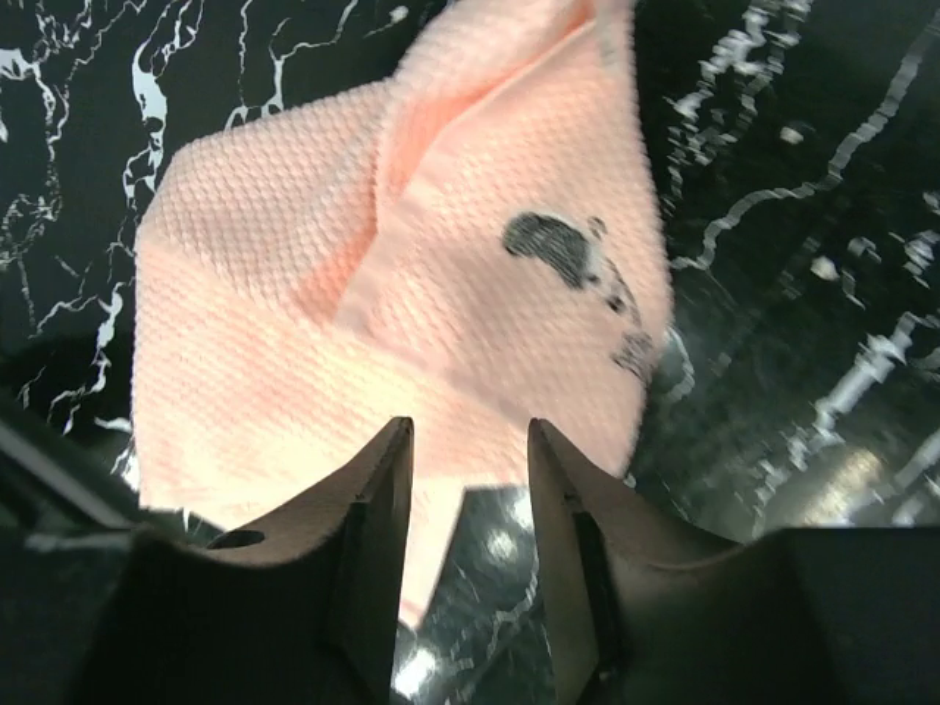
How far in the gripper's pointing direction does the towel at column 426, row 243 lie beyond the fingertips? 0.083 m
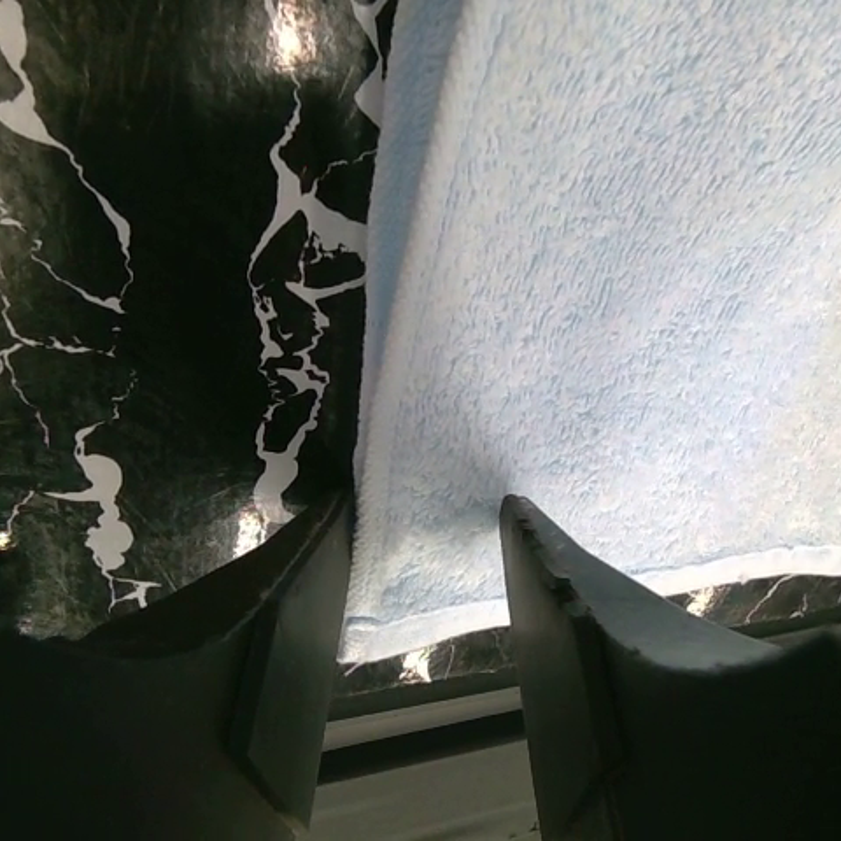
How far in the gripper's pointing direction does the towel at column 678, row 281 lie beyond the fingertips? 0.034 m
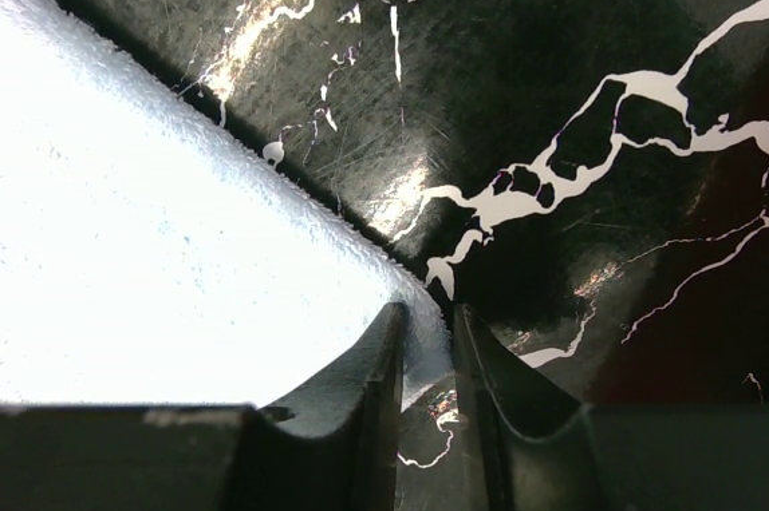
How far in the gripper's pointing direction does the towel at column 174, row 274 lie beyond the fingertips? 0.011 m
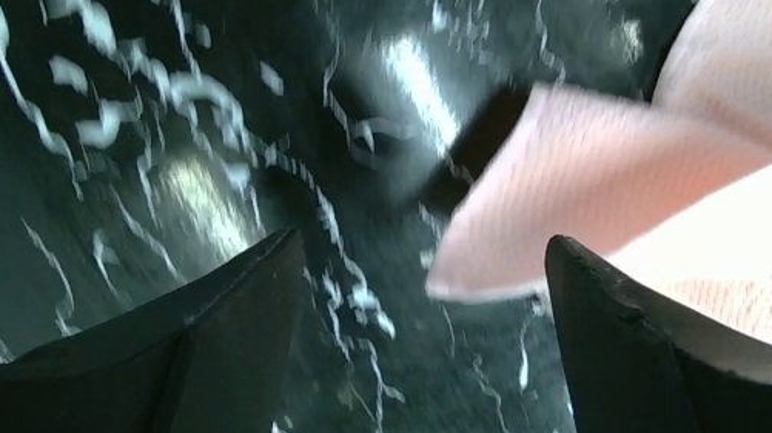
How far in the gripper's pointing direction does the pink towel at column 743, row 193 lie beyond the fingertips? 0.048 m
